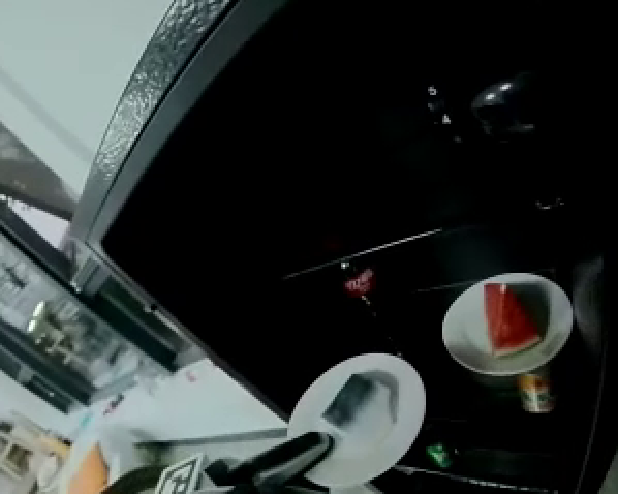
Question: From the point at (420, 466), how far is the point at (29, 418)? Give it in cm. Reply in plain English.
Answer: The segment joining the point at (420, 466) and the point at (29, 418) has a length of 400.5 cm.

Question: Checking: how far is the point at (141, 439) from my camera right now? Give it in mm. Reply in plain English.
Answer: Measured from the camera, the point at (141, 439) is 1679 mm away.

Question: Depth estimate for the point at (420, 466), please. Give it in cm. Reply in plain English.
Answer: The distance between the lens and the point at (420, 466) is 50.4 cm.

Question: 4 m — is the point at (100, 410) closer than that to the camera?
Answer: yep

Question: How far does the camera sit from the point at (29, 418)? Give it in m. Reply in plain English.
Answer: The estimated depth of the point at (29, 418) from the camera is 2.276 m.

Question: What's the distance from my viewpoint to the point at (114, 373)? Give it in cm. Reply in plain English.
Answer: Looking through the camera, the point at (114, 373) is about 206.3 cm away.

